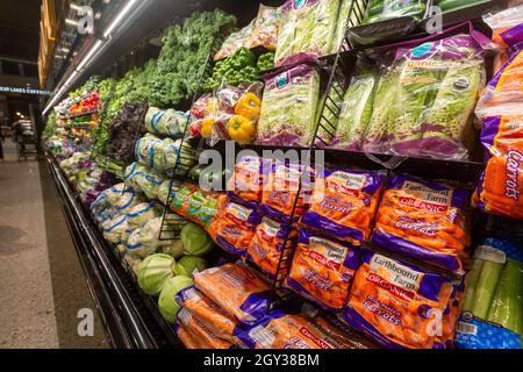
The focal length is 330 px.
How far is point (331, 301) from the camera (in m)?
0.719
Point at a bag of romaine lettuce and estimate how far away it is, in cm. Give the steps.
Position in the image: (289, 107)
Opposite edges: (278, 144), (301, 64)
Apparent size = √((301 - 278)² + (144 - 64)²) = 83 px
Real size ≈ 23.8 cm
Distance = focal length · real size / apparent size = 330 · 23.8 / 83 = 94.6 cm
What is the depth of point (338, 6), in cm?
92.8
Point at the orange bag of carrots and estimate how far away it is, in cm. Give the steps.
Position in the image: (396, 302)
Opposite edges: (352, 284), (441, 321)
Apparent size = √((441 - 352)² + (321 - 284)²) = 96 px
Real size ≈ 18.6 cm
Distance = focal length · real size / apparent size = 330 · 18.6 / 96 = 63.9 cm
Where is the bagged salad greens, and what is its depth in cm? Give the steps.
Position in the image: (429, 98)
Opposite edges: (391, 152), (474, 30)
Apparent size = √((474 - 391)² + (152 - 30)²) = 148 px
Real size ≈ 29.9 cm
Distance = focal length · real size / apparent size = 330 · 29.9 / 148 = 66.7 cm
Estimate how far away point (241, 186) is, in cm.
99.5
